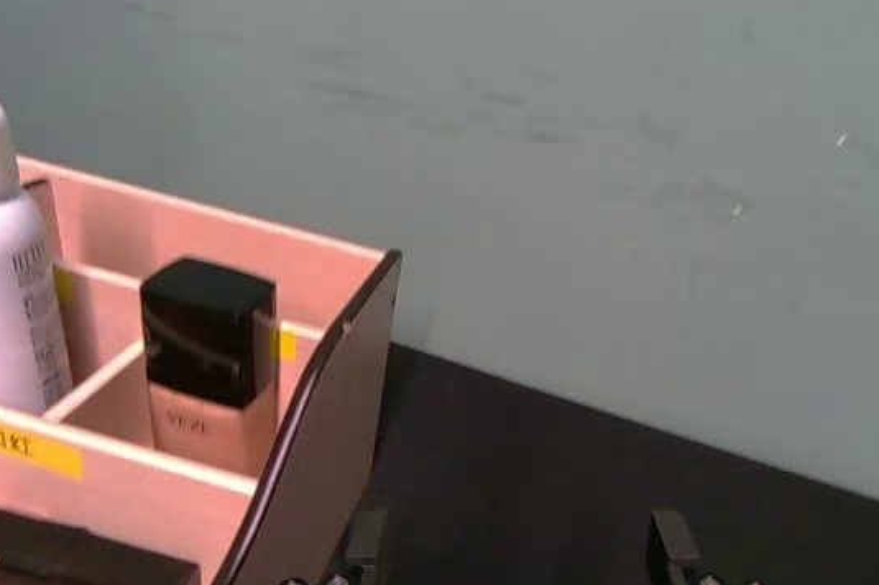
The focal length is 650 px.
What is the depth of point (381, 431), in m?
0.384
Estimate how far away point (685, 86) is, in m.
0.351
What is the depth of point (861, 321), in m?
0.386
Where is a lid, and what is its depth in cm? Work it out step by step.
Location: (209, 322)
Edge pixels: (206, 261), (211, 400)
Span in pixels = √((211 − 206)² + (400 − 261)²) = 139 px
Actual span ≈ 4.8 cm
Depth = focal length × actual span / span in pixels = 650 × 4.8 / 139 = 22.4 cm
